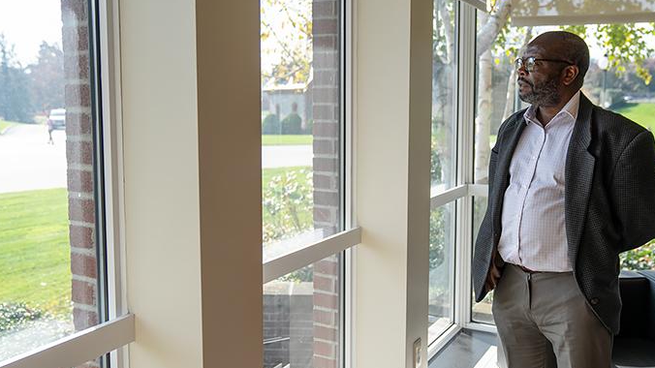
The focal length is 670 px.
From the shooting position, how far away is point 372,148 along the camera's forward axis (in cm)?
283

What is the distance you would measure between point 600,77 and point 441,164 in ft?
4.21

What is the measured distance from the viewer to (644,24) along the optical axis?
14.4 ft

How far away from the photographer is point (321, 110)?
2.61 metres

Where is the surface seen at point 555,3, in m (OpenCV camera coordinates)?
(1.49, -1.18, 4.43)

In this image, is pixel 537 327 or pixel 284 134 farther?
pixel 537 327

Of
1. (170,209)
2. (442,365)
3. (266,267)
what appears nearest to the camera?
(170,209)

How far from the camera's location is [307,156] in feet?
8.22

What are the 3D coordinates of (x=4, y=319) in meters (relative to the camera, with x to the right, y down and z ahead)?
(-0.66, 0.28, 1.36)

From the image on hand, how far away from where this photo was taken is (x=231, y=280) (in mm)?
1660

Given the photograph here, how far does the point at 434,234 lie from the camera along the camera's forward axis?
4014mm

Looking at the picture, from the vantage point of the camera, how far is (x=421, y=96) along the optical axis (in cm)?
288

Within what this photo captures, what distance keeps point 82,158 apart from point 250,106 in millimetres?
422

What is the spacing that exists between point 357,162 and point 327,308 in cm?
63

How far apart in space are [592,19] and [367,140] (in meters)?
2.36

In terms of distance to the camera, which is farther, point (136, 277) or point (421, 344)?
point (421, 344)

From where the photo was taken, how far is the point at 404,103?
2739 mm

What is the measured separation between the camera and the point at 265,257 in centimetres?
217

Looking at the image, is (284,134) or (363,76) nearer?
(284,134)

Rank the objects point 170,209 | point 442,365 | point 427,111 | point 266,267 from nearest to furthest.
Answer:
point 170,209 < point 266,267 < point 427,111 < point 442,365

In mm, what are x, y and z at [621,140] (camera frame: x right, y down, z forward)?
(1063, -156, 2448)

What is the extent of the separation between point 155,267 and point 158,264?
1cm

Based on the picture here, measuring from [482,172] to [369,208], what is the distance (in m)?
1.95
